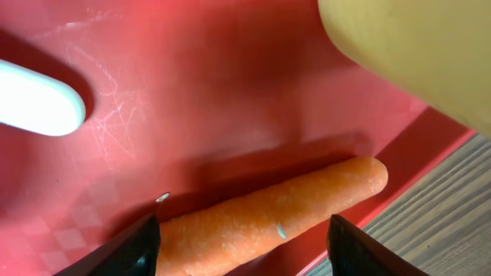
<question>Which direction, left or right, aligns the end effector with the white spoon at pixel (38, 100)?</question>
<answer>Left</answer>
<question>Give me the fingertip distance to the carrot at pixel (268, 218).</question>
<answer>Approximately 1.1 centimetres</answer>
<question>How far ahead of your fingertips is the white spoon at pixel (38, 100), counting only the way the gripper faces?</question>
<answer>Approximately 0.8 centimetres</answer>
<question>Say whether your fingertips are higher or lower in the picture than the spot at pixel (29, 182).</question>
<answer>Lower</answer>
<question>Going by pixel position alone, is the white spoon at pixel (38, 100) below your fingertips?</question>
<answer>No</answer>
